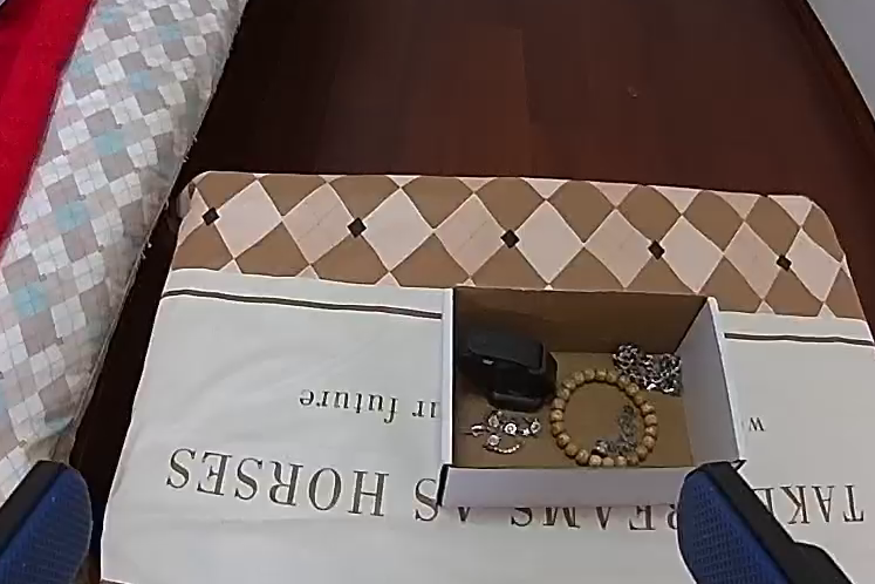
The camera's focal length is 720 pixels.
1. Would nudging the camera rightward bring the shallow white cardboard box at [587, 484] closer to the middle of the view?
yes
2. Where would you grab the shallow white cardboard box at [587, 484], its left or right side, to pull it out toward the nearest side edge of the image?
right
